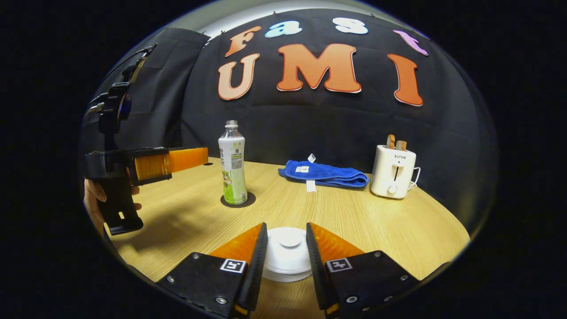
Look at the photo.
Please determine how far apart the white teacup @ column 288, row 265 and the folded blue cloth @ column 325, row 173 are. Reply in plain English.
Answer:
The straight-line distance between the white teacup @ column 288, row 265 and the folded blue cloth @ column 325, row 173 is 422 mm.
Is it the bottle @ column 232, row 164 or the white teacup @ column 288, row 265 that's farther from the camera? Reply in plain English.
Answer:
Looking at the bottle @ column 232, row 164 and the white teacup @ column 288, row 265, the one further back is the bottle.
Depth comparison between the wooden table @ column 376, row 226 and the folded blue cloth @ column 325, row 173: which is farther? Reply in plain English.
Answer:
Given the wooden table @ column 376, row 226 and the folded blue cloth @ column 325, row 173, the farther one from the lens is the folded blue cloth.
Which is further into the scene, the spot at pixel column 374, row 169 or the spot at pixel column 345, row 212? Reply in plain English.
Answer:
Depth comparison of the spot at pixel column 374, row 169 and the spot at pixel column 345, row 212: the farther is the spot at pixel column 374, row 169.
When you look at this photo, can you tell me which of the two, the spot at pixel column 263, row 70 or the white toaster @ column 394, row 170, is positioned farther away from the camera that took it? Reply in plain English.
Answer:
Depth comparison of the spot at pixel column 263, row 70 and the white toaster @ column 394, row 170: the farther is the spot at pixel column 263, row 70.
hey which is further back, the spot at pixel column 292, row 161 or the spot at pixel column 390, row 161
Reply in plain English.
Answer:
Of the spot at pixel column 292, row 161 and the spot at pixel column 390, row 161, the one farther from the camera is the spot at pixel column 292, row 161.
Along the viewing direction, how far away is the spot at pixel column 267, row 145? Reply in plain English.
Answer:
The spot at pixel column 267, row 145 sits 673 mm from the camera.
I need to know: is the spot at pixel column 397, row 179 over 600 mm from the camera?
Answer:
no
